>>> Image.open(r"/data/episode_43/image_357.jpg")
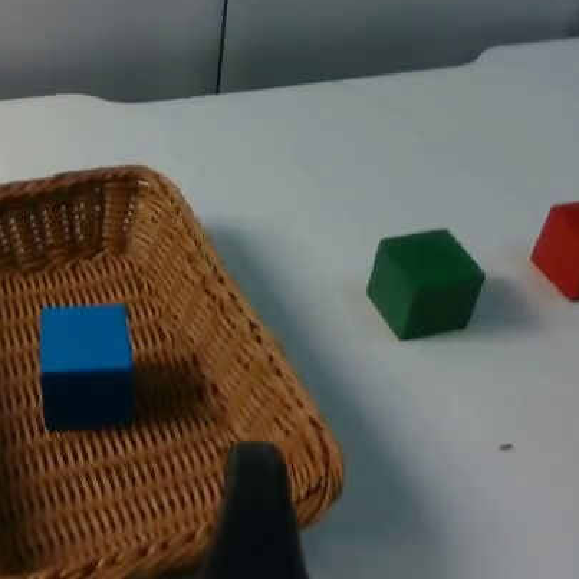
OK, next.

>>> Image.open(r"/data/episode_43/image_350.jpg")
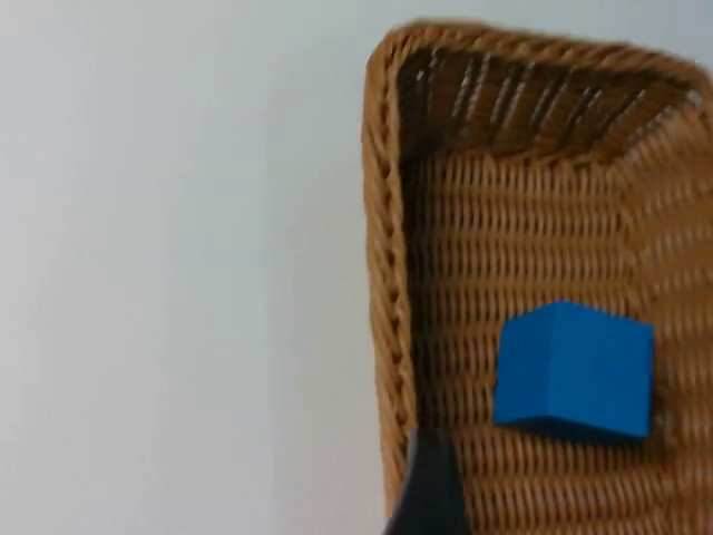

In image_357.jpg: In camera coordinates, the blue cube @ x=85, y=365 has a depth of 19 in.
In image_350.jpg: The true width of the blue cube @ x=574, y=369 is 3 in.
